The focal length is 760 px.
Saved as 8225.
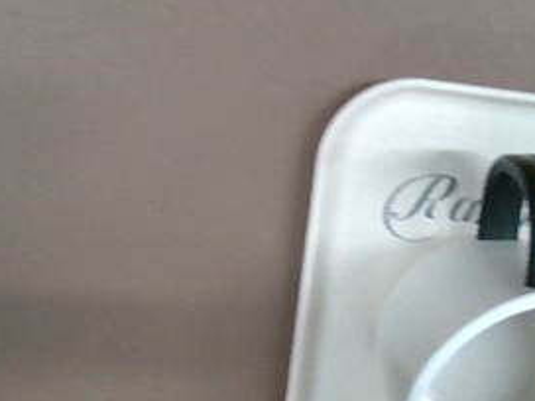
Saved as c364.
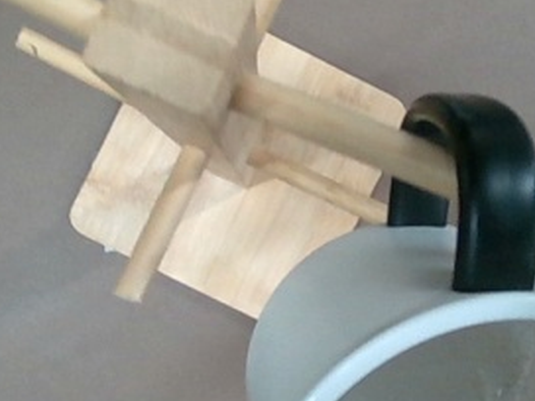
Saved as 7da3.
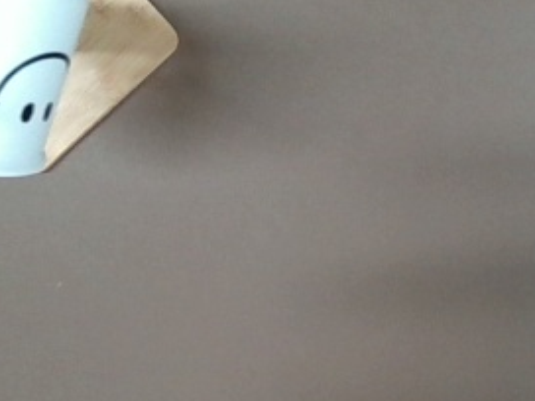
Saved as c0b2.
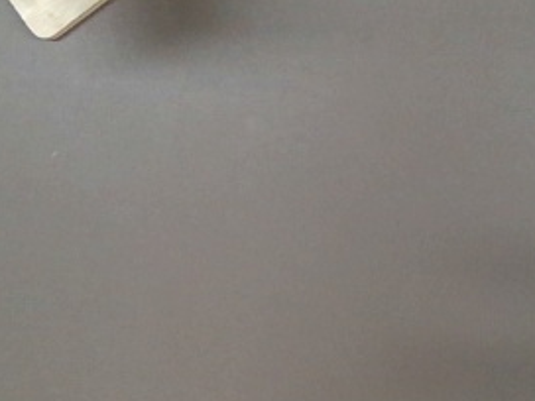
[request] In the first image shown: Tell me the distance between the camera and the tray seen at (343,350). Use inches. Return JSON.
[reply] {"answer_in": 11.9}
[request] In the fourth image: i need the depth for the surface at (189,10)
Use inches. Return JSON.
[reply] {"answer_in": 24.2}
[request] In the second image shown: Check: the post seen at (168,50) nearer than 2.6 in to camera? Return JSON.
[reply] {"answer": false}
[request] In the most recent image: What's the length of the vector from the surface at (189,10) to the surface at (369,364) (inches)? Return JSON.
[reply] {"answer_in": 12.6}
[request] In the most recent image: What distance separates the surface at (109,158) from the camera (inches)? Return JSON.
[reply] {"answer_in": 24.9}
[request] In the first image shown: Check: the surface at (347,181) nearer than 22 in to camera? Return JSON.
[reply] {"answer": true}
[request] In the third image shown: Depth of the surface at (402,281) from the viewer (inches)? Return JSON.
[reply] {"answer_in": 23.9}
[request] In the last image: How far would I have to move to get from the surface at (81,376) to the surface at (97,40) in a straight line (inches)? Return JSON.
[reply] {"answer_in": 11.0}
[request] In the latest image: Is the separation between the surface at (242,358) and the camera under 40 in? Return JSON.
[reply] {"answer": true}
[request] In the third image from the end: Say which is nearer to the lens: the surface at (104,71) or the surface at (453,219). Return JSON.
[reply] {"answer": "surface at (104,71)"}
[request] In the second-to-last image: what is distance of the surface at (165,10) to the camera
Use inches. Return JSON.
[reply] {"answer_in": 23.4}
